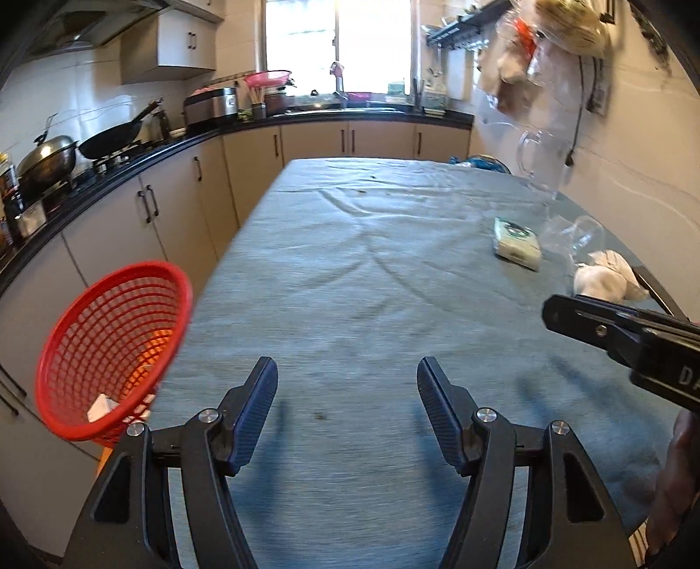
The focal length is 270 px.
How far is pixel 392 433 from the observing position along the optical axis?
0.401ft

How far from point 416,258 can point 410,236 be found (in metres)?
0.045

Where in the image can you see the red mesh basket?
[110, 350]

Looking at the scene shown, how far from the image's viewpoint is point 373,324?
0.183 metres

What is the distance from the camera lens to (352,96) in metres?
1.516

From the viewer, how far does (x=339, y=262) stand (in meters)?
0.239

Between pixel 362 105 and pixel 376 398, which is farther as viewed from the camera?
pixel 362 105

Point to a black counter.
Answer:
(109, 179)

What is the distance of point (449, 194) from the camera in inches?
15.45

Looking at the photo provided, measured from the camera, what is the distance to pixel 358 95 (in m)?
1.522

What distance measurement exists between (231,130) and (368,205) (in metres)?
1.384

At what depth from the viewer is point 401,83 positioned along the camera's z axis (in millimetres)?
1506

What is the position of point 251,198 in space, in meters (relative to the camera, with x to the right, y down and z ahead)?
(-0.596, -0.577, 1.521)

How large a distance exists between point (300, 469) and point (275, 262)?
0.581 feet

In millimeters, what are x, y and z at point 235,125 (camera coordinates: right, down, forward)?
(-641, -940, 1218)

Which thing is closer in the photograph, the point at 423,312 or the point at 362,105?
the point at 423,312

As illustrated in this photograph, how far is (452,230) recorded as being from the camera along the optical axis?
0.975 feet

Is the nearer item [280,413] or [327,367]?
[280,413]

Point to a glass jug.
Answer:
(540,162)

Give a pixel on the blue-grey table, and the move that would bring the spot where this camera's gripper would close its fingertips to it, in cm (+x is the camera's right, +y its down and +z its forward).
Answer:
[350,272], offset (0.3, -5.1, 9.8)

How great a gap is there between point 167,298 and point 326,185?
29.3 cm
